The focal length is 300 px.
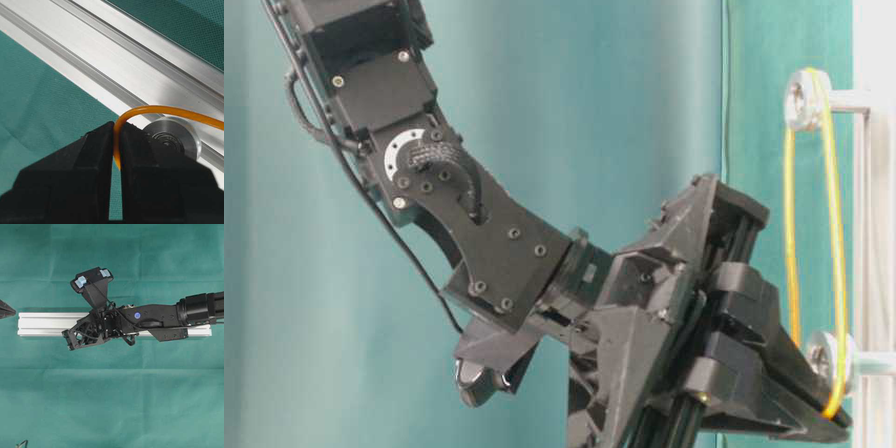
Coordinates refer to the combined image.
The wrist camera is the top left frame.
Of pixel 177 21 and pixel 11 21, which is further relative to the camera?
pixel 11 21

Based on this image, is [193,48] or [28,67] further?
[28,67]

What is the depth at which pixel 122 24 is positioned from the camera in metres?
0.211

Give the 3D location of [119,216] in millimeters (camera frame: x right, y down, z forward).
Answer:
(7, 90, 259)

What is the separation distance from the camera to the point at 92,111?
0.258 meters

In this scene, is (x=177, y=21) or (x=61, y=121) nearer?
(x=177, y=21)

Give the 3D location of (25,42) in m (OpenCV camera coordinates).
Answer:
(-0.068, -0.055, 0.242)

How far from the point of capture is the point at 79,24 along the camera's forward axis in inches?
8.76

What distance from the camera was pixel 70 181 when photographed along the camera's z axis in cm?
7.8

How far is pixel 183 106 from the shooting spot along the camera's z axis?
0.197 m

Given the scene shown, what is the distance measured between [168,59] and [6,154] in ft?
0.655

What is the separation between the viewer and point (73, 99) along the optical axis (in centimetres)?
26.5

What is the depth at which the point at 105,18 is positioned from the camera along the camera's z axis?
0.712 feet

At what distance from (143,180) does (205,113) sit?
0.125 m

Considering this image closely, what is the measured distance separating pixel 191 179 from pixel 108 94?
0.144 meters

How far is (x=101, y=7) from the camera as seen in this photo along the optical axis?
0.709ft

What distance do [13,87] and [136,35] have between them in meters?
0.145
